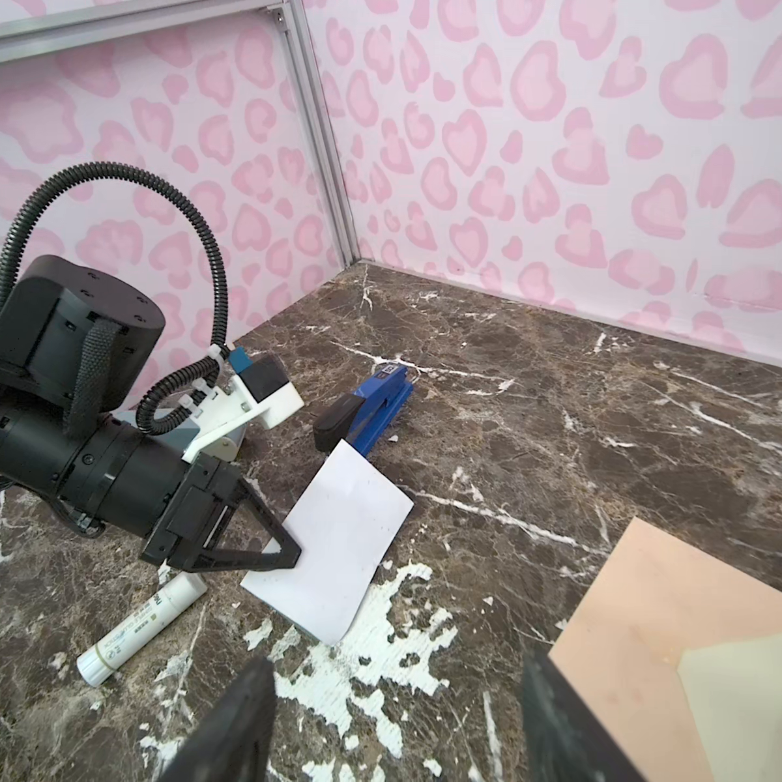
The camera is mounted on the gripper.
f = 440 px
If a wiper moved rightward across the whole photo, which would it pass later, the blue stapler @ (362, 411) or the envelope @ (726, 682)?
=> the envelope
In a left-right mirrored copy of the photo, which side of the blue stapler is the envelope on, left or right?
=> left
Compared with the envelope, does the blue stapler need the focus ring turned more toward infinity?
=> yes
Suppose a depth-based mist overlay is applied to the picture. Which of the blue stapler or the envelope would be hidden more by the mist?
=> the blue stapler
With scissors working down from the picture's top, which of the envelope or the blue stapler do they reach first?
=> the blue stapler
